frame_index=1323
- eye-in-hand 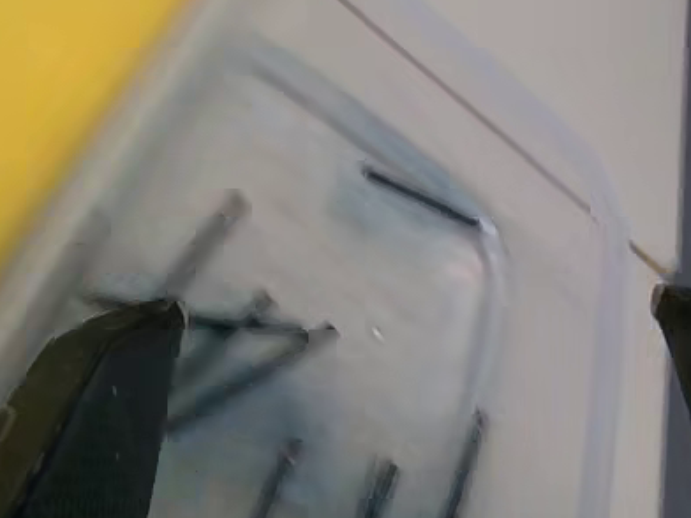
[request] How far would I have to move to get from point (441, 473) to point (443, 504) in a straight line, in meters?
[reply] Roughly 0.009 m
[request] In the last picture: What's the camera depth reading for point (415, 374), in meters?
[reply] Roughly 0.223 m
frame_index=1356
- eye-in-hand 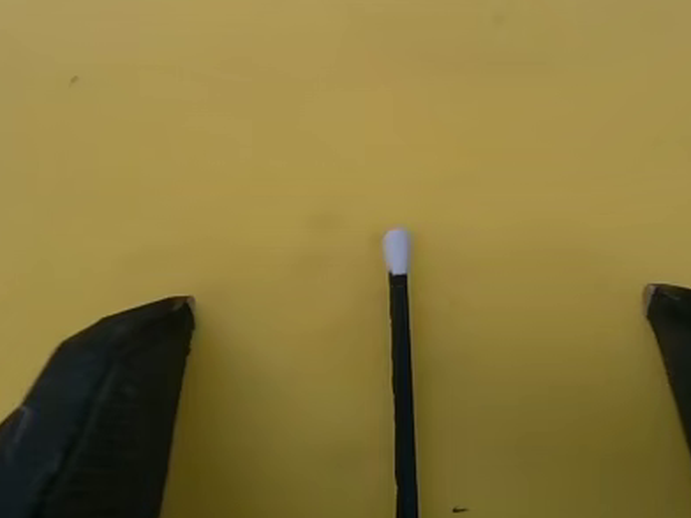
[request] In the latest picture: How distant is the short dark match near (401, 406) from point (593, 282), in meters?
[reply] Roughly 0.036 m
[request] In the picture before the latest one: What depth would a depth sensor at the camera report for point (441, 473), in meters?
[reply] Roughly 0.218 m
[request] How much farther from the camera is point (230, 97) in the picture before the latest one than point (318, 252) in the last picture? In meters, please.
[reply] 0.104 m
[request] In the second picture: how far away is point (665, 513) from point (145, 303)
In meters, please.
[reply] Roughly 0.076 m
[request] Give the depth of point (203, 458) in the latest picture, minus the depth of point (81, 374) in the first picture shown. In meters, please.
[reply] 0.024 m
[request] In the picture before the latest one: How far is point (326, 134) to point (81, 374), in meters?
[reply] Roughly 0.170 m
